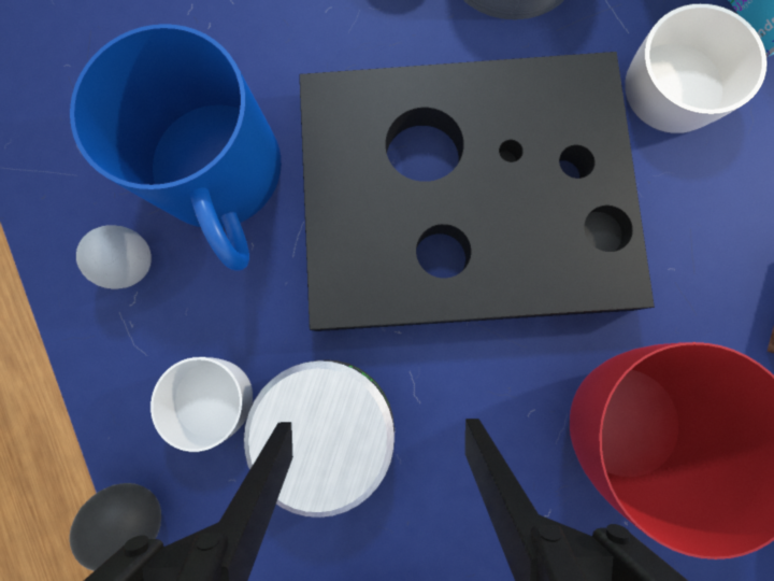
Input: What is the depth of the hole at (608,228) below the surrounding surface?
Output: 13 mm.
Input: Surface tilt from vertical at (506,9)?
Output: 0°.
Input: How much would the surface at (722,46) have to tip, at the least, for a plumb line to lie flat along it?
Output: 8°.
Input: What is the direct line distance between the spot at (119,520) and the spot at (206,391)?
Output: 79 mm.
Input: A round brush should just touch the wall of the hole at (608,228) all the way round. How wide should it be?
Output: 30 mm.
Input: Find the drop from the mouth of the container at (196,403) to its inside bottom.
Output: 23 mm.
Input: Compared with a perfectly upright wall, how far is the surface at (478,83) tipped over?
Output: 90°.
